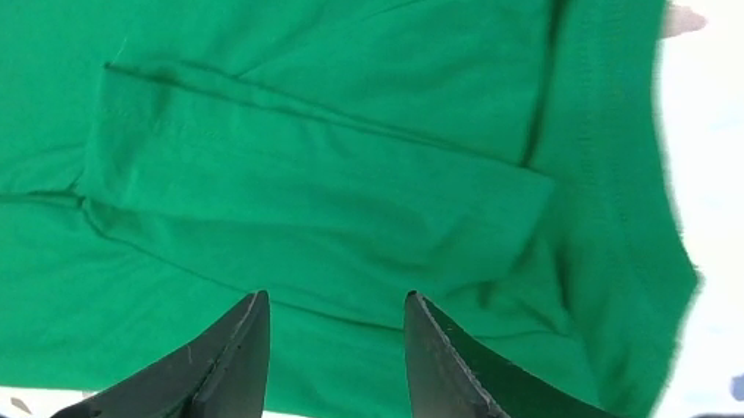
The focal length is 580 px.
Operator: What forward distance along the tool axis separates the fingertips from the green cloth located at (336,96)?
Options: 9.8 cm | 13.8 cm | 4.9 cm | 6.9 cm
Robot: 9.8 cm
